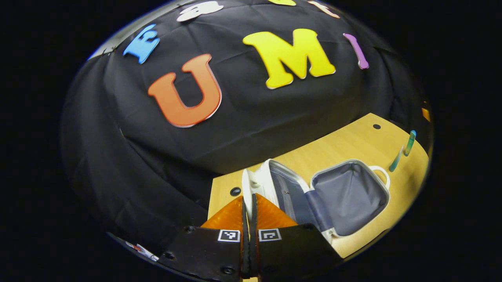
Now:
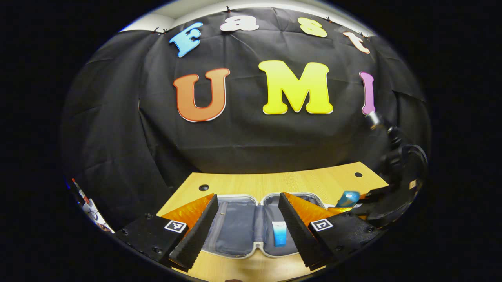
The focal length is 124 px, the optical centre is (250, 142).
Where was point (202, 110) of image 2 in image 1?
[196, 109]
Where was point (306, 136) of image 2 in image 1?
[320, 102]
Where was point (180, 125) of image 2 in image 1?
[178, 135]
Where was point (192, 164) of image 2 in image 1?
[210, 170]
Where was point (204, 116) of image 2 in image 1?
[202, 115]
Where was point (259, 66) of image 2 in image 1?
[244, 41]
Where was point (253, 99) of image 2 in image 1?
[251, 77]
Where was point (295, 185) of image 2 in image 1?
[327, 154]
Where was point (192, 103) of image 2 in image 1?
[181, 106]
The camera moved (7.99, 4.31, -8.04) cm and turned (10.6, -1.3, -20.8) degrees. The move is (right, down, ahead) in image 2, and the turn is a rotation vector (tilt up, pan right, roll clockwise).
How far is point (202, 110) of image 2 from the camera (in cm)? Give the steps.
Match in image 1: (196, 109)
Lens distortion: too large to triangulate
Estimated depth ≈ 54.1 cm
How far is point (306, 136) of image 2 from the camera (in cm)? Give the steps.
Match in image 1: (320, 102)
Lens distortion: too large to triangulate
Estimated depth ≈ 53.9 cm
